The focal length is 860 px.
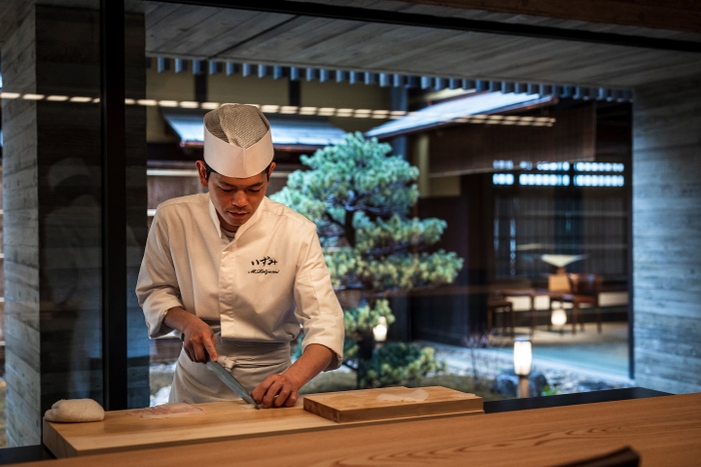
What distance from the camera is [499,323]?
4.19 meters

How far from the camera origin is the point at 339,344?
196 centimetres

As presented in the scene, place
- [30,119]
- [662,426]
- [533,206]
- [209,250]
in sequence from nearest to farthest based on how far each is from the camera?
[662,426] < [209,250] < [30,119] < [533,206]

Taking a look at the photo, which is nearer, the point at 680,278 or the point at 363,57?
the point at 363,57

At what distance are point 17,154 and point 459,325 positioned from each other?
219 cm

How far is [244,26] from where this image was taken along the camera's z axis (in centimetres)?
328

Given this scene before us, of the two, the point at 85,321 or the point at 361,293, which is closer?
the point at 85,321

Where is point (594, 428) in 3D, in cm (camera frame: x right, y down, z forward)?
(43, 34, 151)

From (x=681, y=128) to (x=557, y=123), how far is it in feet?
2.56

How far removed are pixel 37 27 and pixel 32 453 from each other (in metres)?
1.81

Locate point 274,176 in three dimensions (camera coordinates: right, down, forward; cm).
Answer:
(-33, -25, 371)

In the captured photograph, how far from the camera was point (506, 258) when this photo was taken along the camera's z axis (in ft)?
13.7

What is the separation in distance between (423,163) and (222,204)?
208cm

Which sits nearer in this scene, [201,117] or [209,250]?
[209,250]

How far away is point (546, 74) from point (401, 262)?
45.5 inches

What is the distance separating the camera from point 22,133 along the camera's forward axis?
281 centimetres

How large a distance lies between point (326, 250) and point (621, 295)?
173 cm

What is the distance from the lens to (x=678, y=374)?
4.42 metres

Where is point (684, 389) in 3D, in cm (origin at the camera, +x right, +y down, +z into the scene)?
(173, 81, 444)

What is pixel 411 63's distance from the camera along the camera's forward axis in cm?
380

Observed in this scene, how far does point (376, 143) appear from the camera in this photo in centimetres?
391

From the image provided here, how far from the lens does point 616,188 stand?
4.61 m

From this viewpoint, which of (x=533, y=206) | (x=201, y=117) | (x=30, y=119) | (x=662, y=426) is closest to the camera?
(x=662, y=426)
